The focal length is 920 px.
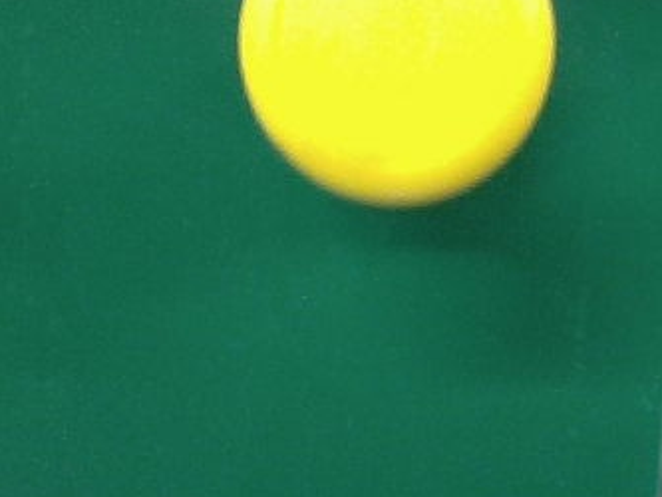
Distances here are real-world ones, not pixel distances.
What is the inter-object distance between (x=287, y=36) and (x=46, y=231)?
7.8 cm

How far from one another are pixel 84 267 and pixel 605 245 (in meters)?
0.106

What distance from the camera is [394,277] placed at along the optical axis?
0.622 feet

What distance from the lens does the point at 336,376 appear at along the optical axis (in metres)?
0.194

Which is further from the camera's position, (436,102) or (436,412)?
(436,412)

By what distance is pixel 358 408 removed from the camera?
0.640 ft

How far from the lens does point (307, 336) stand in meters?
0.194

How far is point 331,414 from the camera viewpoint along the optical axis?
0.196 metres

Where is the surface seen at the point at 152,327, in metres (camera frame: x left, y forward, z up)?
(0.037, 0.196, -0.016)

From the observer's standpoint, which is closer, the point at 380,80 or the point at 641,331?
the point at 380,80

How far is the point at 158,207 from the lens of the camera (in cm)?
19.2

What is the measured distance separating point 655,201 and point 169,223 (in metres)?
0.098

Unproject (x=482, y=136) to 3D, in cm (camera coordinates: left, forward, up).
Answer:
(-2.4, 14.3, 1.8)

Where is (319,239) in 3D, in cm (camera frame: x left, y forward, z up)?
(0.2, 19.0, 0.2)

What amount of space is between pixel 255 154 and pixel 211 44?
23mm

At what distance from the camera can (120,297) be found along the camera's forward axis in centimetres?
19.6

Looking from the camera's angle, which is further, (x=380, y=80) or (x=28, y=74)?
(x=28, y=74)

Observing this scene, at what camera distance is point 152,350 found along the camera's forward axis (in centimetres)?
19.7

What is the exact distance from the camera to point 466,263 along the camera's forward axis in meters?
0.187

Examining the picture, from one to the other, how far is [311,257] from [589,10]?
74 mm

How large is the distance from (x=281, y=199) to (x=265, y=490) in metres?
0.062
